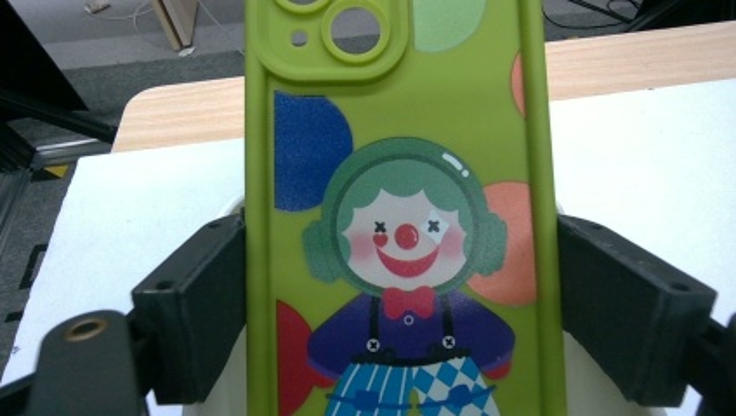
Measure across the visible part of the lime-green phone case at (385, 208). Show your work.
Real span ≈ 7.5 cm
Edge pixels: (247, 208), (554, 208)
Apparent span = 554 − 247 = 307 px
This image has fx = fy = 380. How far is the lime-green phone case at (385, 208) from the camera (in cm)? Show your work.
Distance from the camera = focal length × real span / apparent span = 380 × 7.5 / 307 = 9.3 cm
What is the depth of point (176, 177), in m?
0.237
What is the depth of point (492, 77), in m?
0.094
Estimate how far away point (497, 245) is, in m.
0.092
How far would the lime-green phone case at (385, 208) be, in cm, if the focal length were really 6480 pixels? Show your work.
Distance from the camera = focal length × real span / apparent span = 6480 × 7.5 / 307 = 158.3 cm
